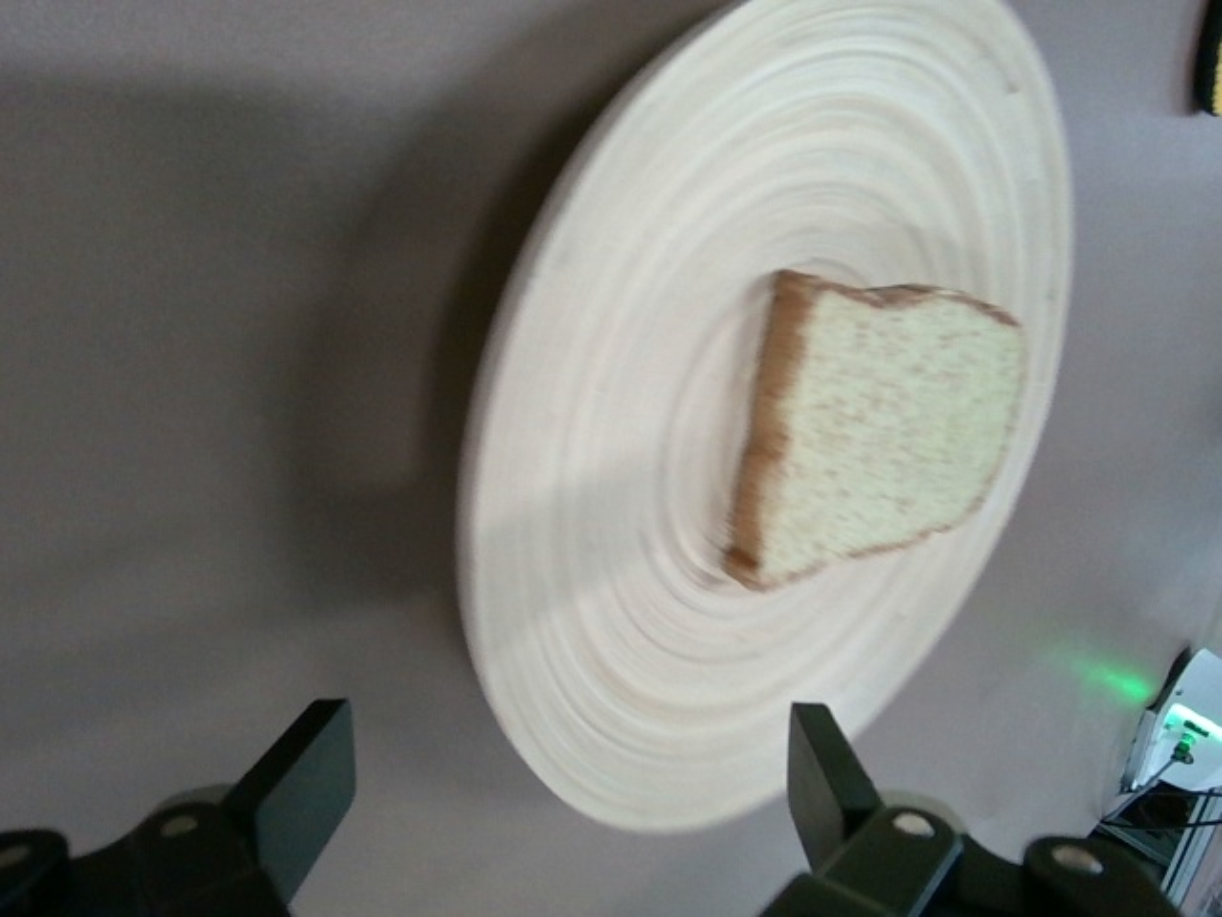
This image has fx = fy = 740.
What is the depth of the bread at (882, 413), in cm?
29.6
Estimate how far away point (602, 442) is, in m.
0.226
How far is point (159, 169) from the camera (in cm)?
15.3
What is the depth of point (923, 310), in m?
0.282
